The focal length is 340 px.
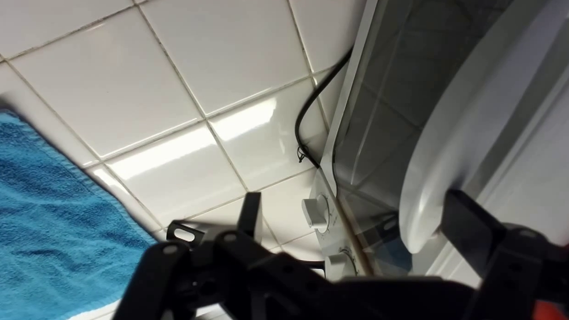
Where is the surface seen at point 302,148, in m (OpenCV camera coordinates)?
(0.020, -0.013, 0.378)

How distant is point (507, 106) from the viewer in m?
0.137

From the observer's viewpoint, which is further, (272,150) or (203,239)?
(203,239)

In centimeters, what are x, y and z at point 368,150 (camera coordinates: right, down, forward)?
(7.3, -0.8, 29.0)

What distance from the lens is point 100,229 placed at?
383mm

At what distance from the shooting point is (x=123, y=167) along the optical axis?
1.152 feet

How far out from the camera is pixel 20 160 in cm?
31.9

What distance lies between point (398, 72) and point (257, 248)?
0.201 metres

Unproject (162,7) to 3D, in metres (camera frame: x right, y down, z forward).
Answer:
(-0.097, -0.121, 0.270)

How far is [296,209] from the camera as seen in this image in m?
0.447

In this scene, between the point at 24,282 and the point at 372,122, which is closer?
the point at 372,122

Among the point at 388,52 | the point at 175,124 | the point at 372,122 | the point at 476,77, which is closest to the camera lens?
the point at 476,77

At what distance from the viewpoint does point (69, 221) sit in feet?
1.206

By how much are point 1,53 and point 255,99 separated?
204mm

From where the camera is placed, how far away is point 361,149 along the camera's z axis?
0.300 metres

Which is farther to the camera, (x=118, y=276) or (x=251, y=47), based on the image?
(x=118, y=276)

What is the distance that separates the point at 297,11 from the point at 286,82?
66mm

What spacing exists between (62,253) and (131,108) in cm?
21.2

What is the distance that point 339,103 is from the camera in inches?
12.85

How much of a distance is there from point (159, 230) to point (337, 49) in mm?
294

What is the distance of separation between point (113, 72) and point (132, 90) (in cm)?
2.1

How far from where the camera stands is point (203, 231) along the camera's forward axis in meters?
0.432

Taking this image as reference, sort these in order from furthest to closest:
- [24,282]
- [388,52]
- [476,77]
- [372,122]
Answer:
[24,282], [372,122], [388,52], [476,77]
